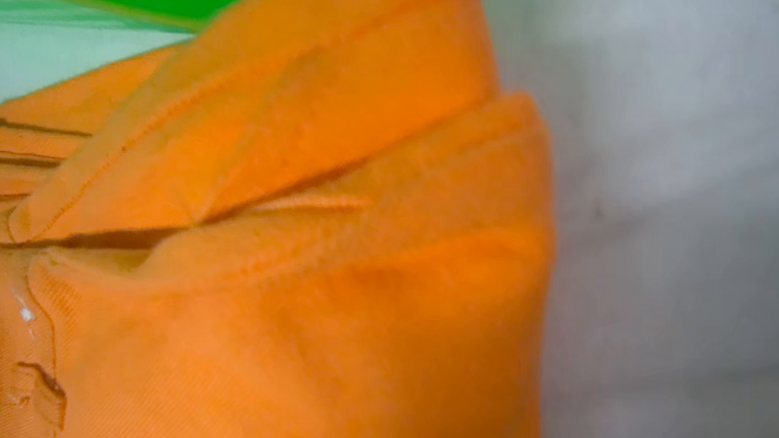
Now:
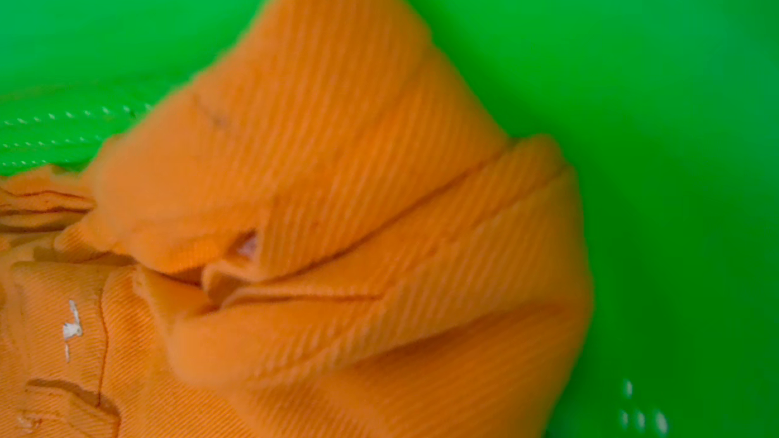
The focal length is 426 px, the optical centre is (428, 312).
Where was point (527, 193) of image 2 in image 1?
moved
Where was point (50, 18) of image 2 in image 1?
out of view
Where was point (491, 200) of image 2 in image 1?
moved
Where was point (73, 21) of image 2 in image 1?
out of view
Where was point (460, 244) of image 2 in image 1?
moved
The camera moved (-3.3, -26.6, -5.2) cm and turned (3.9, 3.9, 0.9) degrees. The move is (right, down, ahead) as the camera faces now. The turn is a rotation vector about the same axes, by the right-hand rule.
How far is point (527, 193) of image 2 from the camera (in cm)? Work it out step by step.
In image 1: it moved, so can't triangulate
Depth ≈ 6.6 cm
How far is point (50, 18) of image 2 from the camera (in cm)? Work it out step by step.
In image 1: out of view, so can't triangulate
Depth ≈ 7.7 cm
